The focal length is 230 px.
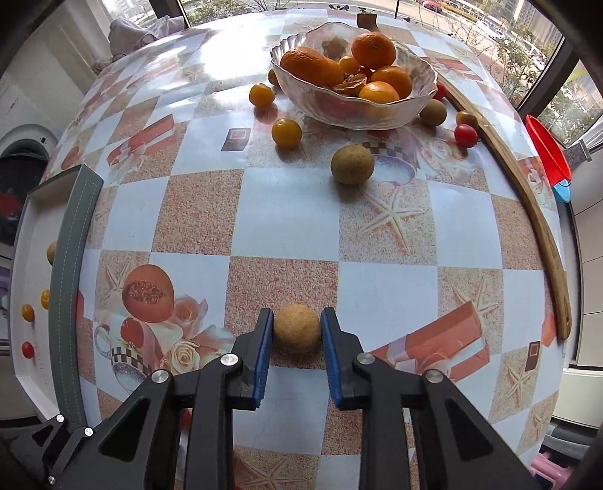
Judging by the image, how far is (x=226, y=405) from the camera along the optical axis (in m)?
0.060

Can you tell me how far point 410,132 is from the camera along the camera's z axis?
153mm

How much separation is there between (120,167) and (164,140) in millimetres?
58

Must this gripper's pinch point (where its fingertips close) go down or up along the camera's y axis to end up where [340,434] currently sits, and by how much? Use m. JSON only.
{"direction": "down", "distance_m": 0.072}

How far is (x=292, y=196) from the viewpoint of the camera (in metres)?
0.146

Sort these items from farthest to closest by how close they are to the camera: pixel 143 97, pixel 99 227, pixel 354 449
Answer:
pixel 143 97 > pixel 99 227 > pixel 354 449

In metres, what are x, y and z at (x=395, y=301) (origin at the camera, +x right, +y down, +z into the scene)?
(0.059, 0.026, 0.127)

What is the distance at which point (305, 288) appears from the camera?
0.437ft

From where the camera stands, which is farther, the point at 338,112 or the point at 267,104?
the point at 267,104

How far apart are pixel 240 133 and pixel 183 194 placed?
6.6cm

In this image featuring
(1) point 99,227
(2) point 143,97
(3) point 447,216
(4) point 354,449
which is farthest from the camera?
(2) point 143,97

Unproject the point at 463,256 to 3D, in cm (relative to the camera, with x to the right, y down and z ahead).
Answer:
(11.5, -0.1, 12.9)

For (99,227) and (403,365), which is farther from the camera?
(99,227)

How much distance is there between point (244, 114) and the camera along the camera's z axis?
0.168 m

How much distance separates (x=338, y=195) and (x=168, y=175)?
0.135 meters

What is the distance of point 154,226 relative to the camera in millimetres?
151

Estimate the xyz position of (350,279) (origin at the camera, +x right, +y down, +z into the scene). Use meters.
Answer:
(0.032, 0.013, 0.132)

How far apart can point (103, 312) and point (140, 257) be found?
0.064 metres

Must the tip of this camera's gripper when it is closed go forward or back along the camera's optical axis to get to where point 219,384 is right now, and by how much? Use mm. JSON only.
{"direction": "back", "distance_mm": 65}

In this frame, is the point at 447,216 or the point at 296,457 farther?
the point at 447,216

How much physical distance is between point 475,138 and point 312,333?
0.654ft

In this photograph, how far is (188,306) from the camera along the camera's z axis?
0.136 metres

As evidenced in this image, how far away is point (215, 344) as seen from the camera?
129 mm

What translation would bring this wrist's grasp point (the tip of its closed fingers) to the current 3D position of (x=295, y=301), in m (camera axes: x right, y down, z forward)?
(-0.001, -0.011, 0.003)

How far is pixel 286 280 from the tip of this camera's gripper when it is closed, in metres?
0.024

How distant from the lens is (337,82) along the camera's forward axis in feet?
0.469

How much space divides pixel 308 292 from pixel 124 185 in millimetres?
190
